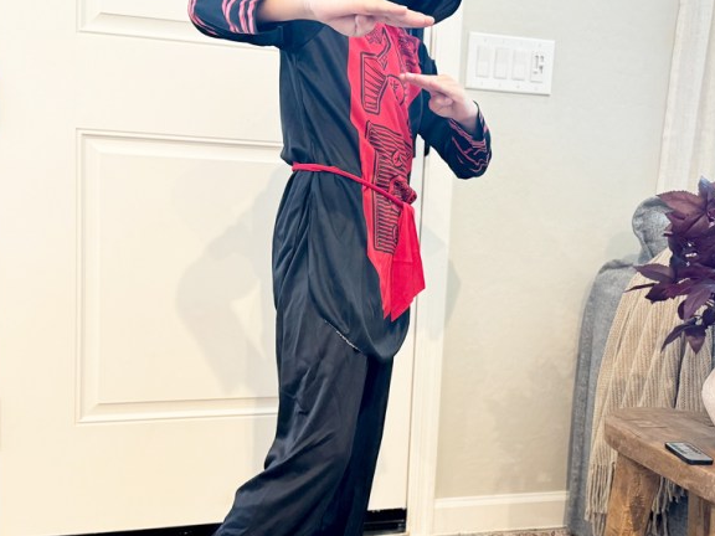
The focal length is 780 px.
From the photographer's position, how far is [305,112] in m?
1.21

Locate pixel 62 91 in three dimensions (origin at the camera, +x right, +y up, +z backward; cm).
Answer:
(-60, 36, -162)

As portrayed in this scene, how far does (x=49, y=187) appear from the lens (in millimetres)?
1638

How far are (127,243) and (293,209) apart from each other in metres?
0.61

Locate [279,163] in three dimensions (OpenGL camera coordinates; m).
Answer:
(-0.17, 0.23, -1.75)

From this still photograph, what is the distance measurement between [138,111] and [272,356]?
2.00 ft

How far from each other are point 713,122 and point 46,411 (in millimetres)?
1689

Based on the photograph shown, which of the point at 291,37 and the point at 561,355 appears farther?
the point at 561,355

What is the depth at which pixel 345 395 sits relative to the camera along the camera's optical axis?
3.91 feet

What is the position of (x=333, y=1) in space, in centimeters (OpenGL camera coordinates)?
(-3, 34, -101)

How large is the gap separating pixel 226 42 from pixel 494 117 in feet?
2.11

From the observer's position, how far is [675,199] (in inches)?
46.0

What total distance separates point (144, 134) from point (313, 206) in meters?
0.63

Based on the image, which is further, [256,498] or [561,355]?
[561,355]

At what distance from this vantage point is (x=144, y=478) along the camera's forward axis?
5.75 ft

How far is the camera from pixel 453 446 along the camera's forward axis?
1.93m

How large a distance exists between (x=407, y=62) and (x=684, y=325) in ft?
2.00

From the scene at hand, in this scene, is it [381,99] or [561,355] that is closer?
[381,99]

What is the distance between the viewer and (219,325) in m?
1.76

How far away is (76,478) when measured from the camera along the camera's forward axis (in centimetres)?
171

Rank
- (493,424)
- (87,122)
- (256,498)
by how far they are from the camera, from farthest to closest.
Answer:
(493,424), (87,122), (256,498)

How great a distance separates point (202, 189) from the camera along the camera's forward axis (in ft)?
5.61

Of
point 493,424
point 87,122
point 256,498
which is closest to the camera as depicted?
point 256,498
